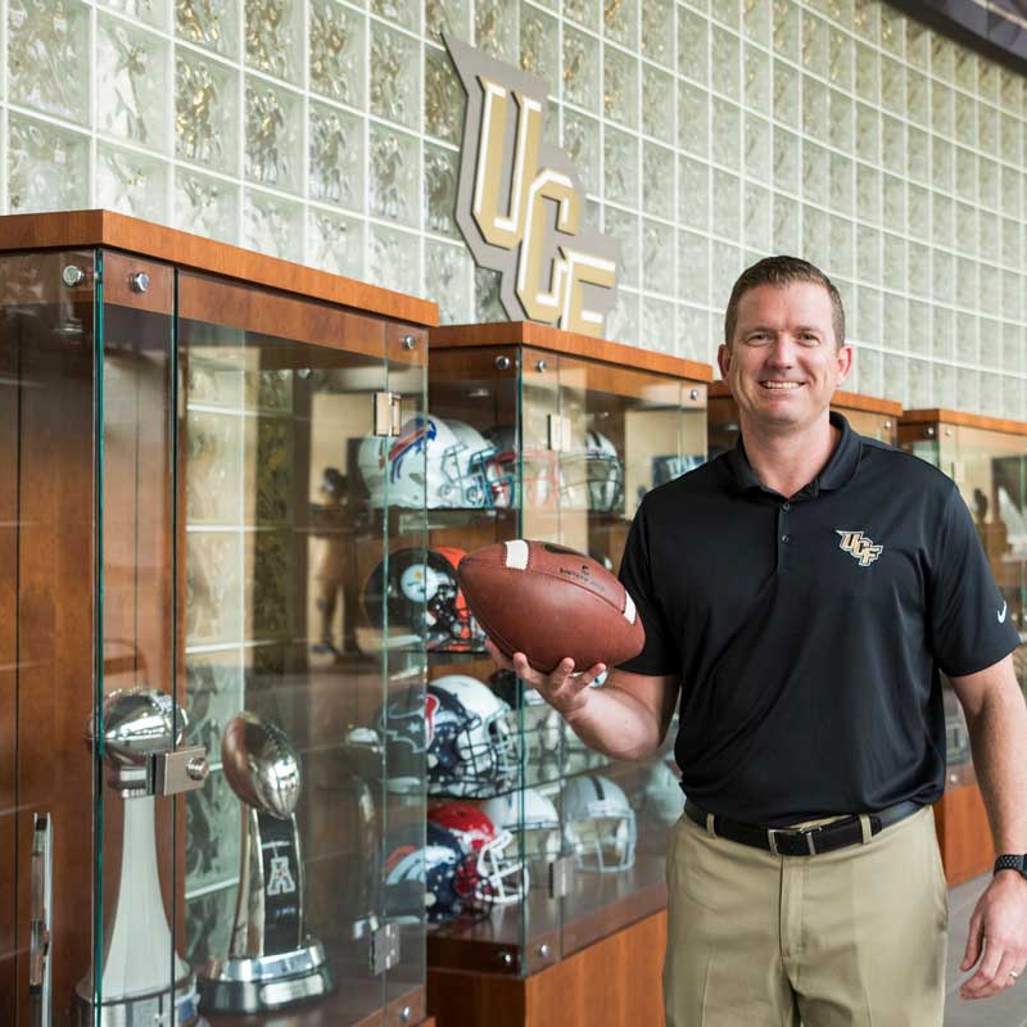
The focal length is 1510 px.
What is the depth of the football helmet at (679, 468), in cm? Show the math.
Edge pixels: (651, 467), (704, 462)
True size ≈ 12.7 cm
Apparent size = √((704 - 651)² + (467 - 462)²) = 53 px
Depth = focal length × true size / apparent size = 1510 × 12.7 / 53 = 361.8 cm
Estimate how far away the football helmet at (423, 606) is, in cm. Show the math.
Edge pixels: (363, 605), (467, 606)
True size ≈ 20.1 cm
Apparent size = √((467 - 363)² + (606 - 605)²) = 104 px
Depth = focal length × true size / apparent size = 1510 × 20.1 / 104 = 291.8 cm
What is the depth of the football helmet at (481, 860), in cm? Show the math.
Edge pixels: (456, 799), (501, 905)
True size ≈ 23.6 cm
Apparent size = √((501 - 456)² + (905 - 799)²) = 115 px
Depth = focal length × true size / apparent size = 1510 × 23.6 / 115 = 309.9 cm
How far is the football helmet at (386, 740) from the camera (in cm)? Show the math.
Edge pixels: (411, 683), (411, 795)
True size ≈ 19.3 cm
Apparent size = 795 - 683 = 112 px
Depth = focal length × true size / apparent size = 1510 × 19.3 / 112 = 260.2 cm
